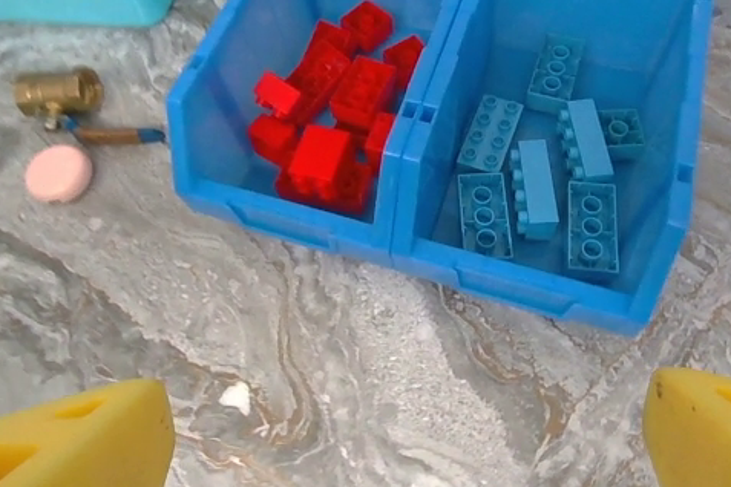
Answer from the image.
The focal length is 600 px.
Is the bright blue bin @ (437, 251) on the right-hand or left-hand side of the pink disc in this picture?
A) right
B) left
A) right
For the bright blue bin @ (437, 251) to reach the pink disc, which vertical direction in the image does it need to move?
A) up
B) down
A) up
